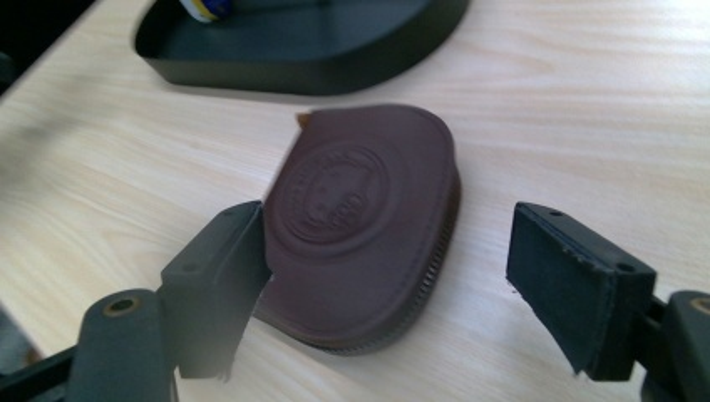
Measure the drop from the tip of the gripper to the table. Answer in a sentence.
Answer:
I'd estimate 4.9 centimetres.
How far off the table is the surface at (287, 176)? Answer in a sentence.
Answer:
Its height is 2.6 centimetres.
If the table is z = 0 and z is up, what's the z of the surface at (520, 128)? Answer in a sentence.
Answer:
It's 0.0 centimetres up.
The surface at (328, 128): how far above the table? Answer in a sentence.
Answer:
Its height is 2.5 centimetres.
